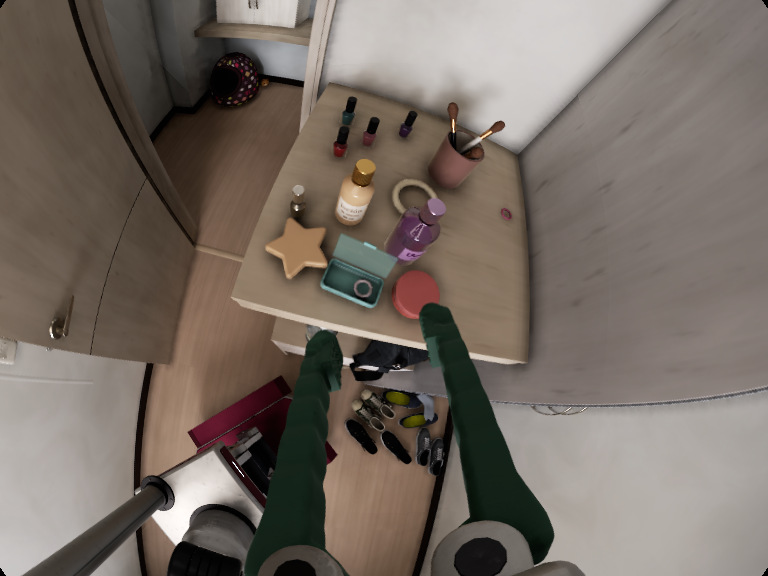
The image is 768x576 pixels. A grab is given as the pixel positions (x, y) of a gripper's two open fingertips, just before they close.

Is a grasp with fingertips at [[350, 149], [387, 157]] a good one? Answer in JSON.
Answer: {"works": false, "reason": "misses"}

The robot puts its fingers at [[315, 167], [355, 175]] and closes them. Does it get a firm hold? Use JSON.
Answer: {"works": false, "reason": "finger_hits_object"}

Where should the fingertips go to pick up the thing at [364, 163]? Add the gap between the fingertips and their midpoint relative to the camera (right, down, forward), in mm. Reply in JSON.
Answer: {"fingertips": [[337, 166], [377, 201]], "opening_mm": 69, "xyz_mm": [-33, -128, 333]}

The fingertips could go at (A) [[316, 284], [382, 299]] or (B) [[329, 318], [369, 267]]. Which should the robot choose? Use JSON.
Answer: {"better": "A", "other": "off_balance"}

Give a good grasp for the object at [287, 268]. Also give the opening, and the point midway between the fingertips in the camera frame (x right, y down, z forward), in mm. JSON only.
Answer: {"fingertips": [[314, 294], [330, 251]], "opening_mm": 64, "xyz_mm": [-81, -20, 369]}

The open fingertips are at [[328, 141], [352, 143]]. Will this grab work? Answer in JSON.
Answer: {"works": true}

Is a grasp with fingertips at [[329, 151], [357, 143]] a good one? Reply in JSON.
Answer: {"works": true}

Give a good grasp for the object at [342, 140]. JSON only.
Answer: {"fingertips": [[329, 138], [352, 148]]}

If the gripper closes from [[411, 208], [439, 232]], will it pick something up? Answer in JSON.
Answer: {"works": true}

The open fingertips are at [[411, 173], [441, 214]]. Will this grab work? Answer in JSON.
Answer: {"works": false, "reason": "slips"}

